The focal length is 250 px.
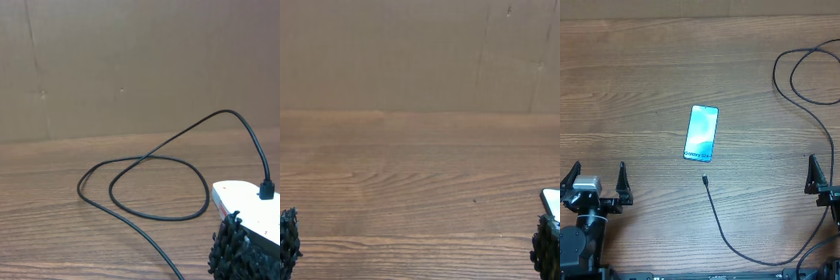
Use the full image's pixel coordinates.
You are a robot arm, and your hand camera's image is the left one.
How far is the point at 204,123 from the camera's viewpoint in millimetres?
628

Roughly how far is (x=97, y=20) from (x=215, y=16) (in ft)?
0.777

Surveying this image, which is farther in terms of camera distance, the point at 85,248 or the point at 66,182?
the point at 66,182

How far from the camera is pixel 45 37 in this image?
0.520 metres

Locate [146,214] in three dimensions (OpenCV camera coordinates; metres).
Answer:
(0.008, 0.106, 0.368)

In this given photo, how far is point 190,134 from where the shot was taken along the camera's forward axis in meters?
0.606

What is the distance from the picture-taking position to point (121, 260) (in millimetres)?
298

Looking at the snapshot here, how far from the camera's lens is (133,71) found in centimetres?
56.4

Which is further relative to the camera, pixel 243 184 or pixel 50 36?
pixel 50 36

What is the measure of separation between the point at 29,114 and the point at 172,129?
351 mm

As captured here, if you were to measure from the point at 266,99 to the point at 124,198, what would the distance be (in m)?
0.414

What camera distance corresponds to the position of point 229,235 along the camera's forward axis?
9.4 cm

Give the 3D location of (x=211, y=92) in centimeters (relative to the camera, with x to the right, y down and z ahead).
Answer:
(15.5, -10.5, 59.8)

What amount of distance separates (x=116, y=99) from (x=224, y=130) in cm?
25.7

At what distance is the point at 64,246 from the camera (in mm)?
315

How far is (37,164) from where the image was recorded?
0.503 m

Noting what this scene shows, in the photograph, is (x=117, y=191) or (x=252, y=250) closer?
(x=252, y=250)
